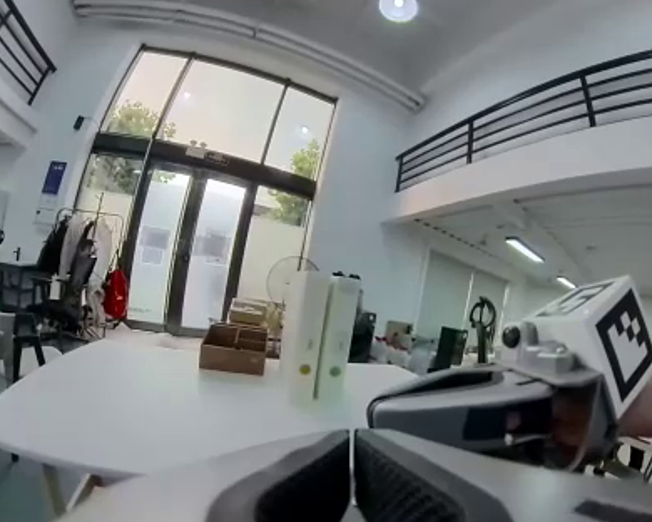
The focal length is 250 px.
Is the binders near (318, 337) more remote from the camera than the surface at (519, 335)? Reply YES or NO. YES.
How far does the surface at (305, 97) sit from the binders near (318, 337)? 4825 millimeters.
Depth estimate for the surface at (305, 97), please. 4247 millimeters.
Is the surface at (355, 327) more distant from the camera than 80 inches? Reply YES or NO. YES.
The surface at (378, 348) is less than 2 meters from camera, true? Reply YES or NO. NO.
